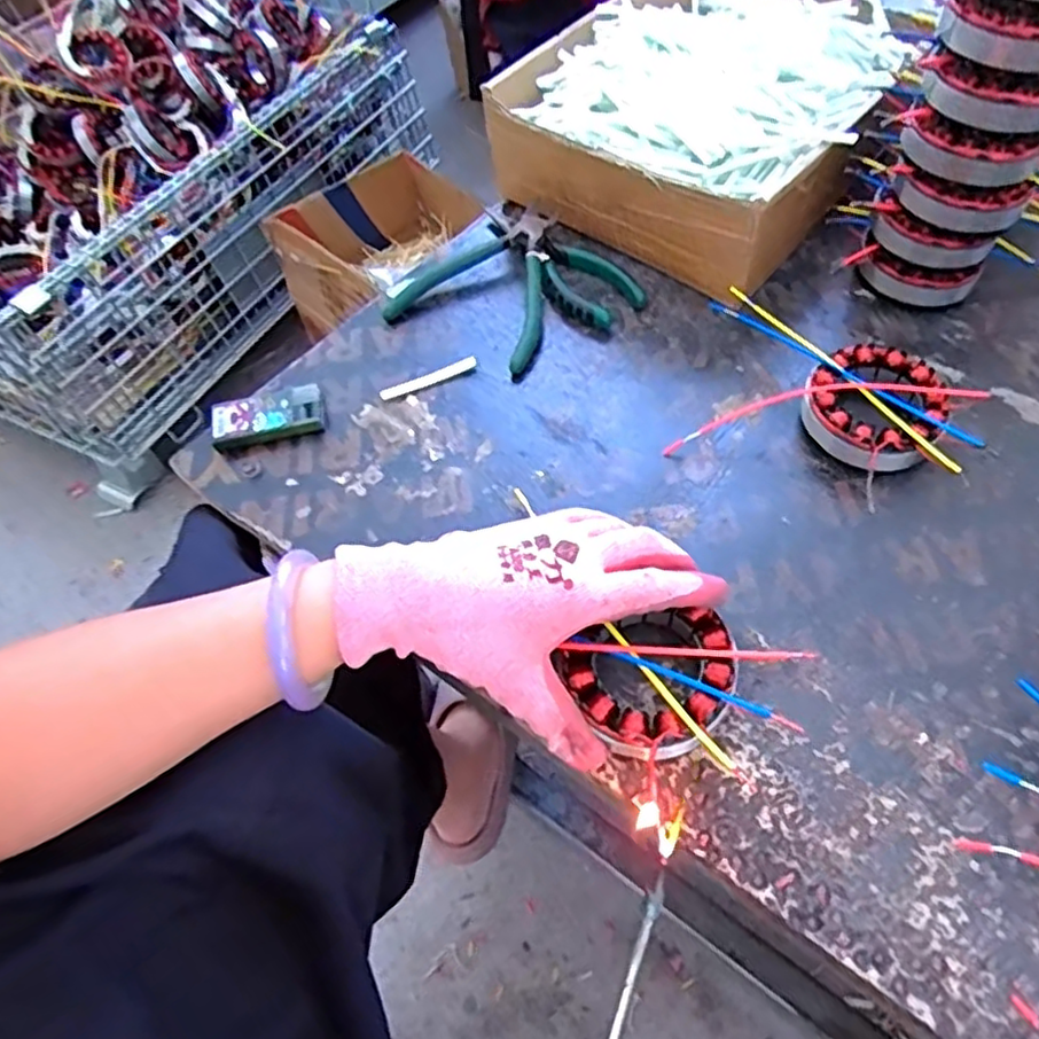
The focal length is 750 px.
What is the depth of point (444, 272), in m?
0.540
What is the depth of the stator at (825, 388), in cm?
48.2
